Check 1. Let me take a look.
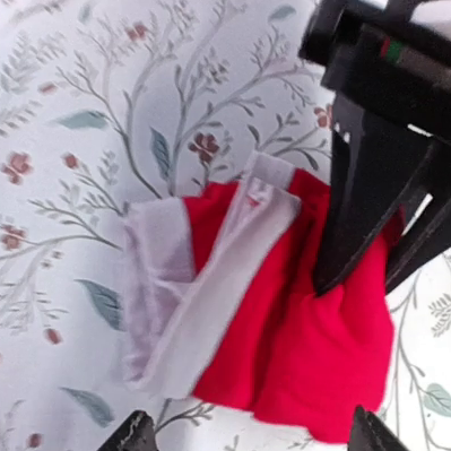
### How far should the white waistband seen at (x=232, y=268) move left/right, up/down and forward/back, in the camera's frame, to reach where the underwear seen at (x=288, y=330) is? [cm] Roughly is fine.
right: 2 cm, down: 2 cm, back: 0 cm

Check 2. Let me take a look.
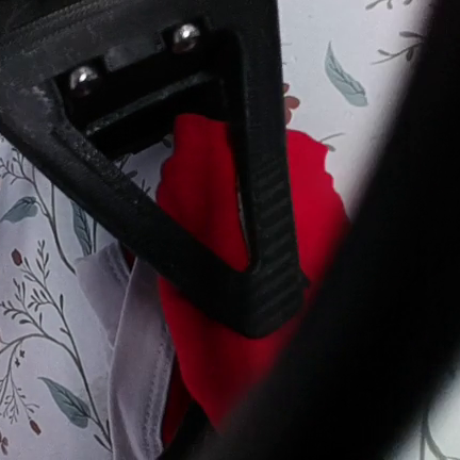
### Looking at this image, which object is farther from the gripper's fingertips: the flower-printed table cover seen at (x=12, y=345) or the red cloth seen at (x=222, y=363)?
the flower-printed table cover

